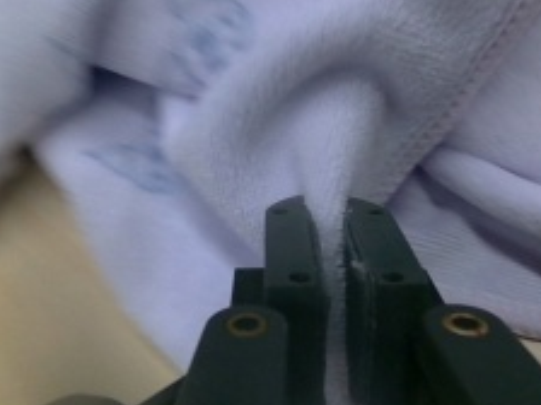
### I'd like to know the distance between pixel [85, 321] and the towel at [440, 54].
~114 mm

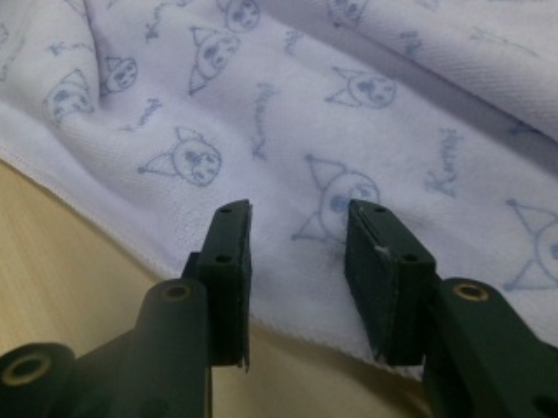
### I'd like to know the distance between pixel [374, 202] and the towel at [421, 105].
~41 mm

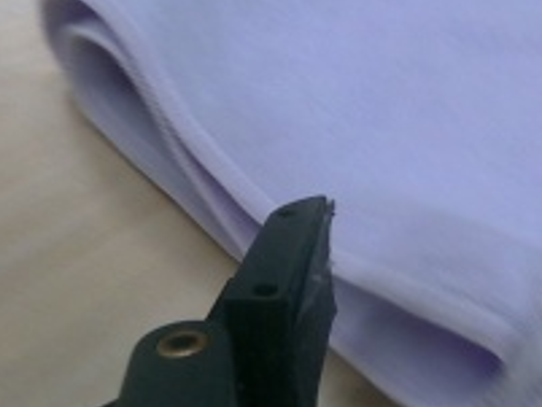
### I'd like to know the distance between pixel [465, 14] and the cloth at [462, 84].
~49 mm

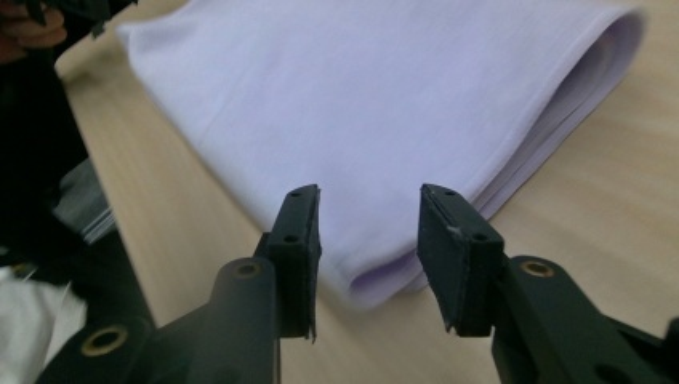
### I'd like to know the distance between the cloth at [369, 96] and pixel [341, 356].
~146 mm

